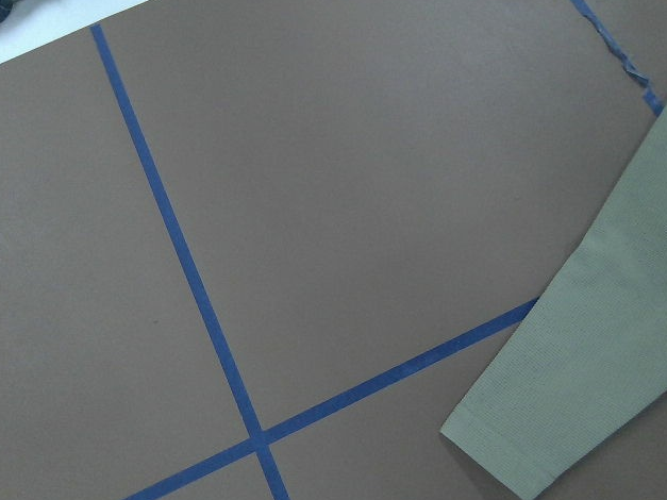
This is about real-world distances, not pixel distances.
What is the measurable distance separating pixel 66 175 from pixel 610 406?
1.507ft

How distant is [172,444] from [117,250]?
0.157m

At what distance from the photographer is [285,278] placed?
38.5 cm

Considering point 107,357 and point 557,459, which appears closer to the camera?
point 557,459

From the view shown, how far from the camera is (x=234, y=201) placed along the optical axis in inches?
15.90

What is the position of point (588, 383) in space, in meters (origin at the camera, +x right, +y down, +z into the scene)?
(0.181, 0.095, 0.351)

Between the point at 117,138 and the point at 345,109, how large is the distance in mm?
196

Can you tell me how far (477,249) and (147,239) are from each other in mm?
262

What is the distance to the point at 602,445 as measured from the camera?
34.3 cm

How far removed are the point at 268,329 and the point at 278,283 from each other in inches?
1.41

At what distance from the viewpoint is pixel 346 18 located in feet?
1.462

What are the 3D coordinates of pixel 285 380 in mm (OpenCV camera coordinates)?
(-35, 96, 364)

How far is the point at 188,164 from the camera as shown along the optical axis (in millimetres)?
414

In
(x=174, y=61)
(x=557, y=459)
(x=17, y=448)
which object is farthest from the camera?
(x=174, y=61)

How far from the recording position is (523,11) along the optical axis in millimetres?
439

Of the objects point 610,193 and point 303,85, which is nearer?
point 610,193

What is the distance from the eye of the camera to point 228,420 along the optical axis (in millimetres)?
359

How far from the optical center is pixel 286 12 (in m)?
0.450

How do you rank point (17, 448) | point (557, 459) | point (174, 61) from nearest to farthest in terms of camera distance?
point (557, 459) < point (17, 448) < point (174, 61)

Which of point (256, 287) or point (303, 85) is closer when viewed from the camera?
point (256, 287)

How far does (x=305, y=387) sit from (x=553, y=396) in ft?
0.578

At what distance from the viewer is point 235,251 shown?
393 millimetres

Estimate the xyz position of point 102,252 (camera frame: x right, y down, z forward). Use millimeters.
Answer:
(-186, 2, 397)
